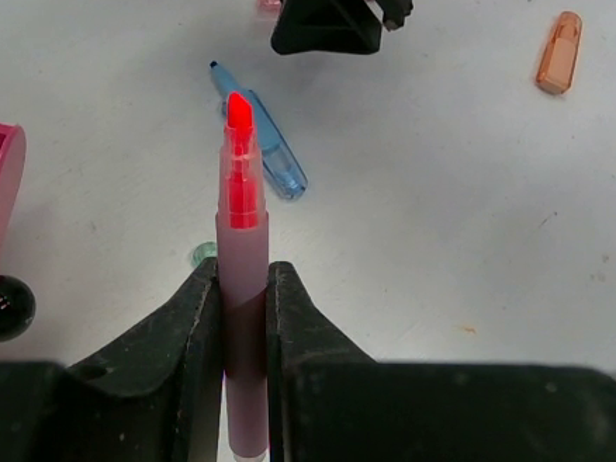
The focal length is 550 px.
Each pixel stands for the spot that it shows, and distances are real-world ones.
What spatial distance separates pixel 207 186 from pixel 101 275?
0.090 meters

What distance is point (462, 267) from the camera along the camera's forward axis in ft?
1.300

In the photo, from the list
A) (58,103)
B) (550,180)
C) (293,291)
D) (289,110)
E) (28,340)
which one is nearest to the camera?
(293,291)

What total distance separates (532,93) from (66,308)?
0.389 metres

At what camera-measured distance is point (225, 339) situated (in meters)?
0.127

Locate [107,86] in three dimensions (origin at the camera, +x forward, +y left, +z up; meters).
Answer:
(0.373, 0.140, 0.101)

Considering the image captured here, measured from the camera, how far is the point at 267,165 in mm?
375

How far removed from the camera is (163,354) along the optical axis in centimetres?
8.3

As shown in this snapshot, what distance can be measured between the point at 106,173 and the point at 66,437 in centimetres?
33.7

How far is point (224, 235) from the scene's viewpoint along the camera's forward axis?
11.1cm

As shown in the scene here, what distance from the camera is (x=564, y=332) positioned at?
0.400 meters

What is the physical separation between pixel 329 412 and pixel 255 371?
0.101 meters

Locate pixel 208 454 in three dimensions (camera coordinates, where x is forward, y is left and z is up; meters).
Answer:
(0.106, 0.019, -0.043)

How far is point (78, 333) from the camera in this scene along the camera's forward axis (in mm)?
322

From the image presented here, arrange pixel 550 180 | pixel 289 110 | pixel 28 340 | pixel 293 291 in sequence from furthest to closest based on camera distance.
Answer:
pixel 550 180, pixel 289 110, pixel 28 340, pixel 293 291

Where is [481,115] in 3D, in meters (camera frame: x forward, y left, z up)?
(0.440, -0.136, 0.091)

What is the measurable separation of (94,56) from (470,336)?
0.325 meters

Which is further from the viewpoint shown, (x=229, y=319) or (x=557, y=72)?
(x=557, y=72)

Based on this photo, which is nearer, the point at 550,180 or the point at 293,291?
the point at 293,291

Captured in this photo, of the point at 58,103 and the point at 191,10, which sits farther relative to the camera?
the point at 191,10

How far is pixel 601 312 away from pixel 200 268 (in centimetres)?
36.7

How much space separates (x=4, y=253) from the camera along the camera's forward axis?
325 mm

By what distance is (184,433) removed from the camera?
7.8cm
